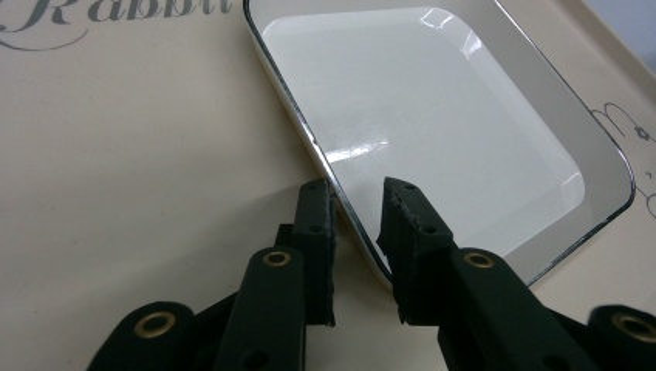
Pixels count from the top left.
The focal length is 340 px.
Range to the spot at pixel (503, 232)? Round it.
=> 15 cm.
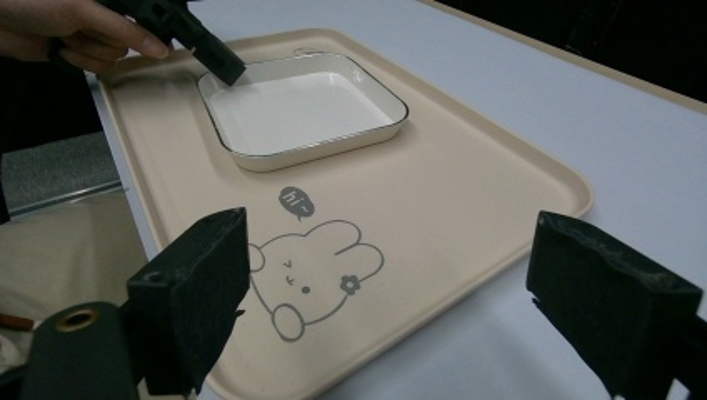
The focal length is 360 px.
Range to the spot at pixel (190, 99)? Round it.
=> 33 cm.
